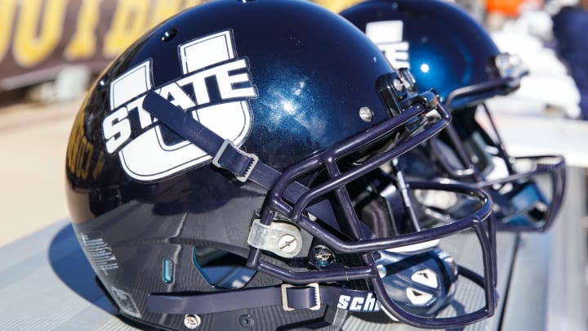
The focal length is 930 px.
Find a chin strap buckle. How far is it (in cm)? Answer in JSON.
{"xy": [235, 160], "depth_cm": 67.8}
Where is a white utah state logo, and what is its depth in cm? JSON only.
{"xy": [185, 96], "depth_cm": 69.9}
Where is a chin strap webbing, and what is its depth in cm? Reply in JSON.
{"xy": [265, 299], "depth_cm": 71.5}
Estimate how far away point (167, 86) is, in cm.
70.6
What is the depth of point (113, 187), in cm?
72.2
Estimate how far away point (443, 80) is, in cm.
97.9
